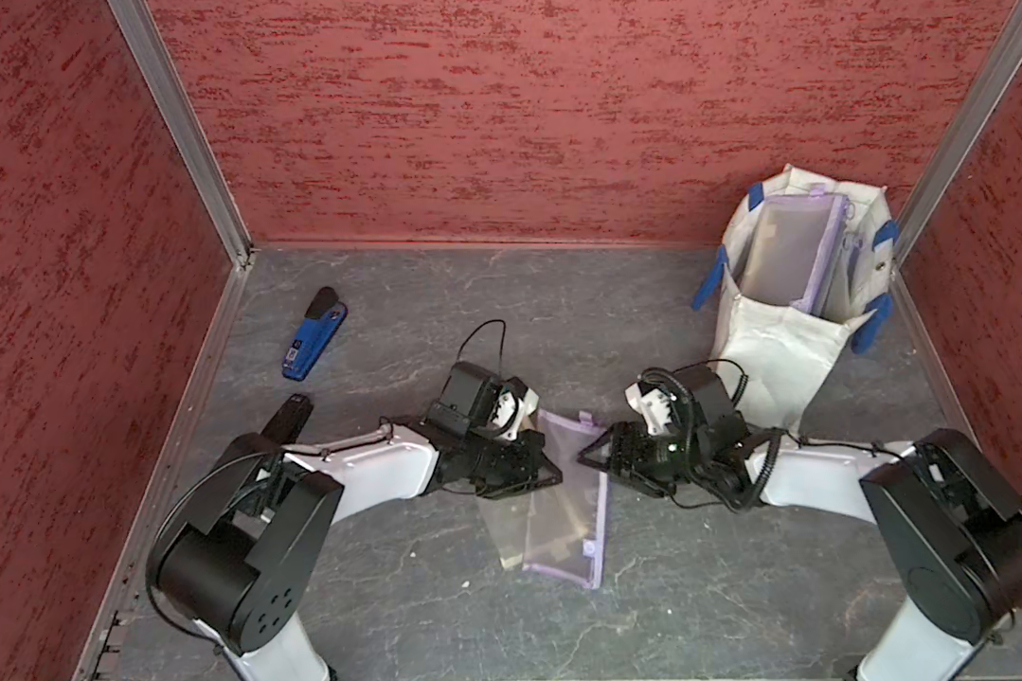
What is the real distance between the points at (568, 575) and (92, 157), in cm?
79.5
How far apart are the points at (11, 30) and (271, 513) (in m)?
0.612
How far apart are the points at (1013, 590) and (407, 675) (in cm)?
62.0
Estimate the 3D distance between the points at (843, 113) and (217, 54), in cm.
92.9
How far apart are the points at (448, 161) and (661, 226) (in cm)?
39.6
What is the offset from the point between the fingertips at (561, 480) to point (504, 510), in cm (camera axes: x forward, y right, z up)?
2.8, -7.6, -4.8
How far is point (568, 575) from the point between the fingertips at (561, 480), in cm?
11.6
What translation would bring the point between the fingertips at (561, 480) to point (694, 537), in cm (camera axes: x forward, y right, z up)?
0.7, 17.6, -7.7
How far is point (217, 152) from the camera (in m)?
1.115
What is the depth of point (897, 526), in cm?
49.7
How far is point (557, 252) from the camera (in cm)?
123.8
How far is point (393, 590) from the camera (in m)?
0.856
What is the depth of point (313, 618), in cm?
83.7
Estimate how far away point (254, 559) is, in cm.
46.9
